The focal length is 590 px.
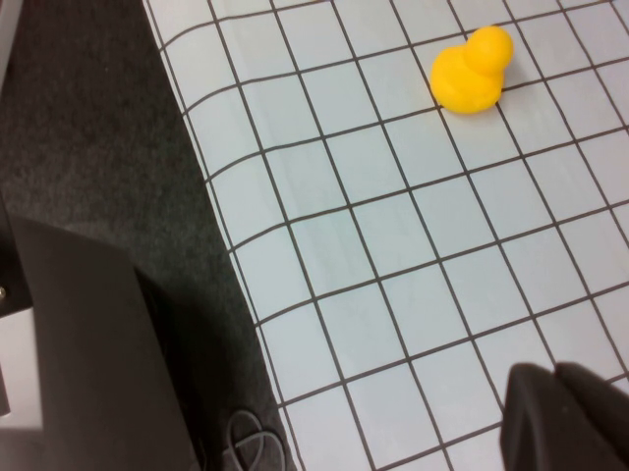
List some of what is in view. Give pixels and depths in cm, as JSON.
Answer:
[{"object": "duck", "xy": [476, 71], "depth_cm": 37.5}]

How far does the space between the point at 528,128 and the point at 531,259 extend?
91 mm

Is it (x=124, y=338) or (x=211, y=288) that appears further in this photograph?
(x=211, y=288)

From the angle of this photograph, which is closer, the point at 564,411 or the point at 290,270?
the point at 564,411

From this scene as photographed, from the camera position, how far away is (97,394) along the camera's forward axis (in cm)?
71.5

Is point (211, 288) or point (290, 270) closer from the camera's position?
point (290, 270)

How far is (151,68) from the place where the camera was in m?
1.299

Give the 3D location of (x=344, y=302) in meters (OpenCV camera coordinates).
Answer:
(0.022, 0.036, 0.349)

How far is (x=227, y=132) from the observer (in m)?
0.369

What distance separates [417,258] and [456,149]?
0.263 feet

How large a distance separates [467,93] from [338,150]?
0.089m

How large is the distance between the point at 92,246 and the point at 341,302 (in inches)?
28.03

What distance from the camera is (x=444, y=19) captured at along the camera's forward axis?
1.358 feet

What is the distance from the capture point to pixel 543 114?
1.318 ft

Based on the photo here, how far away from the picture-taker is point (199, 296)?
1.175 metres

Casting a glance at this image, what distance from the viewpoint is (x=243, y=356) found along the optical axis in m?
1.149

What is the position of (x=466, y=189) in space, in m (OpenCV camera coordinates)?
(0.102, -0.033, 0.379)

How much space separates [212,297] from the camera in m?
1.176
